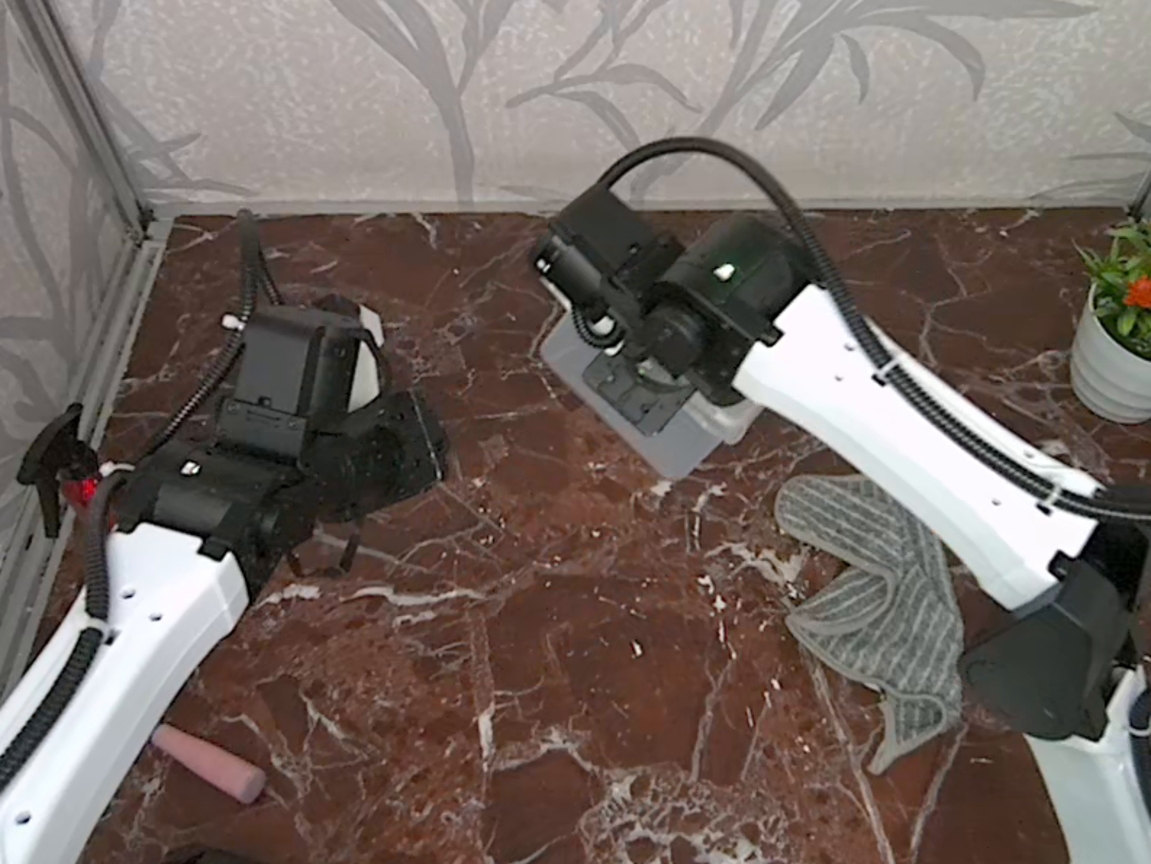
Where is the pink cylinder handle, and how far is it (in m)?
(216, 767), 0.827 m
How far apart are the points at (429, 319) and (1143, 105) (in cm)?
81.0
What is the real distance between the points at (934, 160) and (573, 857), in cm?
82.8
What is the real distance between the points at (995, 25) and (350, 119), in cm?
68.9
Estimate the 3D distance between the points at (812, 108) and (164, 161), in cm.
73.3
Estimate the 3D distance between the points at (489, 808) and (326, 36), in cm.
74.2
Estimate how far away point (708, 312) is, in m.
0.54
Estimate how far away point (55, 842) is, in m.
0.43
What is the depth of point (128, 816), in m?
0.82
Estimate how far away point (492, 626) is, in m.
0.92
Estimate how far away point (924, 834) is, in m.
0.81
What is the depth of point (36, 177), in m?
1.08
